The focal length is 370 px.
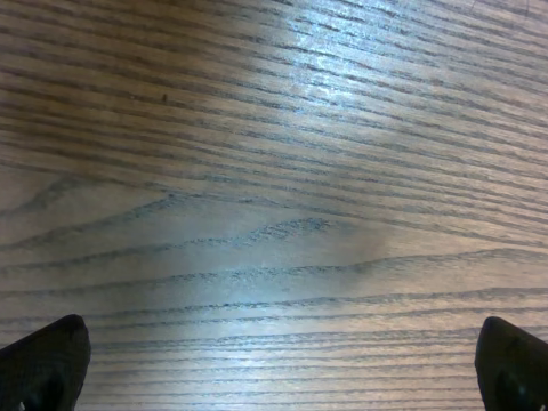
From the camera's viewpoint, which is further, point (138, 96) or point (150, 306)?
point (150, 306)

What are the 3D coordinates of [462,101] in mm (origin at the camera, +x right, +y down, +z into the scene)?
(62, -34, 120)

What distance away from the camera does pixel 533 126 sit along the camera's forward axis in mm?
125

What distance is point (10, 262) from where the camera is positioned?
0.129 m

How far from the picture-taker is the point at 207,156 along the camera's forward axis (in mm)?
120

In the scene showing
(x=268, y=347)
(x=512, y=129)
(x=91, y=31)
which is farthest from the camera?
(x=268, y=347)

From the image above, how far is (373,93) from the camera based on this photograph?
11.6 cm

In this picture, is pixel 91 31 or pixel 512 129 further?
pixel 512 129

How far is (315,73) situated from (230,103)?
0.028 meters

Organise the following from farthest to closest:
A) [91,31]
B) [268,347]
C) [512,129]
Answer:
[268,347] → [512,129] → [91,31]

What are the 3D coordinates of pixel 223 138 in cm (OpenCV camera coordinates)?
(-1.6, -2.1, 11.8)

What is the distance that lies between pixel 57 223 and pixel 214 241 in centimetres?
5.3

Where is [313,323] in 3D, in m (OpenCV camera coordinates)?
(0.016, 0.048, 0.152)

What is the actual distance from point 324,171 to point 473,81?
0.181 feet

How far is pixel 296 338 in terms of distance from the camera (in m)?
0.154

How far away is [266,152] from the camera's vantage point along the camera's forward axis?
0.398ft

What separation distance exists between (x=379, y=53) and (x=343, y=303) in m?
0.093

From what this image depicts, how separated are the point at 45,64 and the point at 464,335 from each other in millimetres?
187

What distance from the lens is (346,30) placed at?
108 mm

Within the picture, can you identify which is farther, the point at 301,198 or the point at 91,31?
the point at 301,198

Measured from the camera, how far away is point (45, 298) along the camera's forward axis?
0.447 feet

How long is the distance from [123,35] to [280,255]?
0.283 ft

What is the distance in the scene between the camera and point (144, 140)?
116 mm
